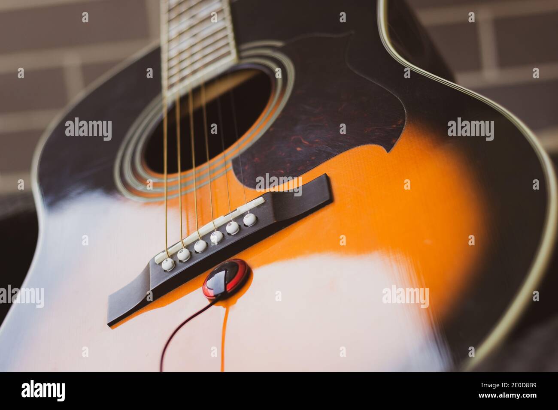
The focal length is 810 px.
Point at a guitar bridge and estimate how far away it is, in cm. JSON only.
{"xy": [228, 247], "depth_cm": 46.5}
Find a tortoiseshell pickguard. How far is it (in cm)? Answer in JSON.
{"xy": [322, 113], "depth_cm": 51.7}
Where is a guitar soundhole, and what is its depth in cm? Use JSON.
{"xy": [215, 94], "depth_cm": 61.6}
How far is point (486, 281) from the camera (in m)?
0.407
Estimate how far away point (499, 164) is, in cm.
44.2
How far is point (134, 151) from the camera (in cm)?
58.9
